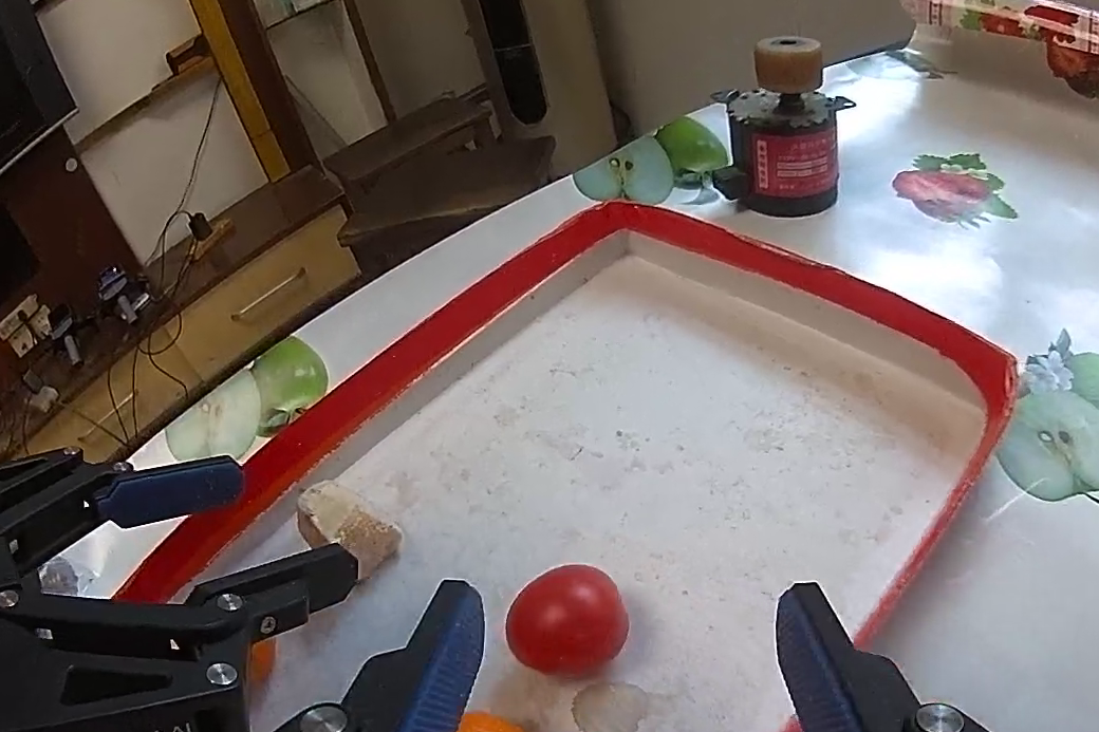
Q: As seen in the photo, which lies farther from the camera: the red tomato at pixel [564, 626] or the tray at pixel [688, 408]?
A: The tray.
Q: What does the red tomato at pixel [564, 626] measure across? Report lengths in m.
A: 0.034 meters.
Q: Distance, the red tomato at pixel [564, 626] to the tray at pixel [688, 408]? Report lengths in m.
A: 0.106 meters.
